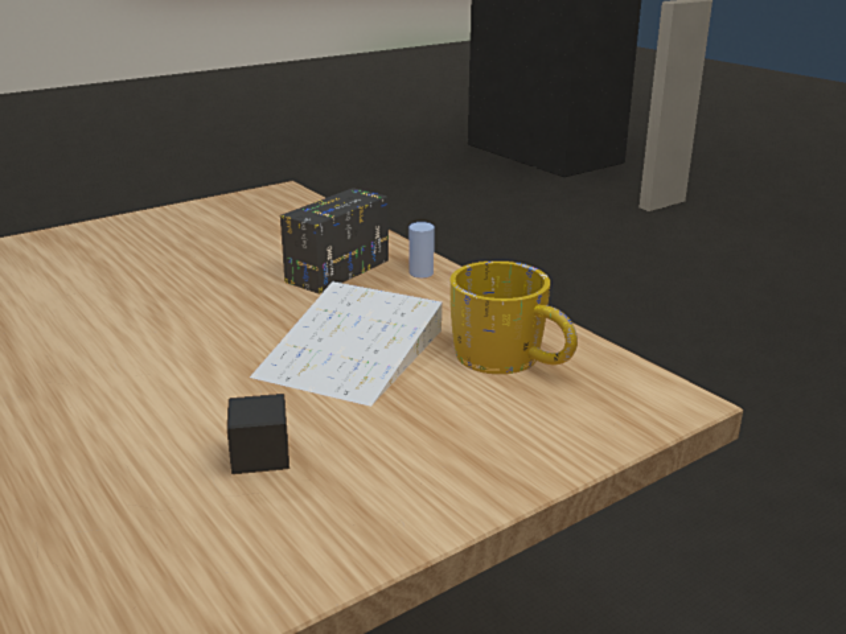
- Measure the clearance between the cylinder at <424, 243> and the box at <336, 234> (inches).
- 1.4 inches
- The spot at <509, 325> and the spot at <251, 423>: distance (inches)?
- 8.9 inches
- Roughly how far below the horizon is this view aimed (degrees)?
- 26°
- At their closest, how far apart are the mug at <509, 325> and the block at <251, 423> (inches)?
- 6.6 inches
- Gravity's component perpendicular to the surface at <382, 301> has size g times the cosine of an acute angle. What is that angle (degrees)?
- 11°
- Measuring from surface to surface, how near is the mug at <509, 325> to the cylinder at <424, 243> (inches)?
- 5.3 inches
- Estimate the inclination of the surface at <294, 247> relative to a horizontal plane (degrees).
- 90°
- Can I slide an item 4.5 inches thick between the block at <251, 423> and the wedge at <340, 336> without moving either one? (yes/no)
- no
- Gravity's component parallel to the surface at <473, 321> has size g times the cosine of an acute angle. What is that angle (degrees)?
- 3°
